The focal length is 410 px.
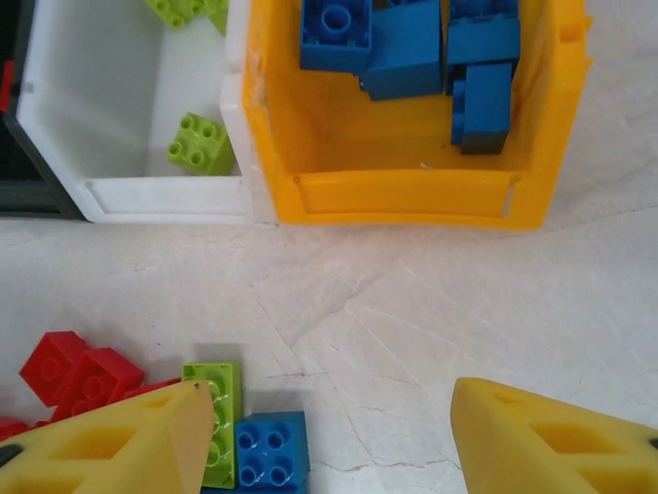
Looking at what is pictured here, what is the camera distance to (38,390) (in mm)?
240

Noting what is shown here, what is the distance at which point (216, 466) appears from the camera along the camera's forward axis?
0.215 meters

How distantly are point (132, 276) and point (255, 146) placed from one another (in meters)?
0.143

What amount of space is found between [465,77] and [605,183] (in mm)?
84

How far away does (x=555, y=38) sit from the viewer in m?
0.131

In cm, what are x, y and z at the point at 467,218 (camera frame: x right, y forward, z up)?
(6.2, 17.4, 1.3)

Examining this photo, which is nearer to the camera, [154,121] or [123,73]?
[123,73]

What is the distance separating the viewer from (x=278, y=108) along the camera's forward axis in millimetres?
168

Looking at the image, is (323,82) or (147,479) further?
(323,82)

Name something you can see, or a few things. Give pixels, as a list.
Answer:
- lime brick [218,407]

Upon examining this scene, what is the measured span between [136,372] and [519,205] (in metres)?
0.225

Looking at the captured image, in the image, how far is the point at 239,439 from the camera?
0.201 m

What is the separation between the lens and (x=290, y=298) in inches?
8.95

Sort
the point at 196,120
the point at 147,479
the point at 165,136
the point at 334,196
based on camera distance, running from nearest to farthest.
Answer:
1. the point at 147,479
2. the point at 334,196
3. the point at 196,120
4. the point at 165,136

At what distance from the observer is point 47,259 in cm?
28.1

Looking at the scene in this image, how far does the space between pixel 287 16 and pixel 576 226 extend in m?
0.164

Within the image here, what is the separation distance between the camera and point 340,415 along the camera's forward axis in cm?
21.1

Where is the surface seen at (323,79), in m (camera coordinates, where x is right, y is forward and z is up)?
(0.000, 0.222, 0.093)
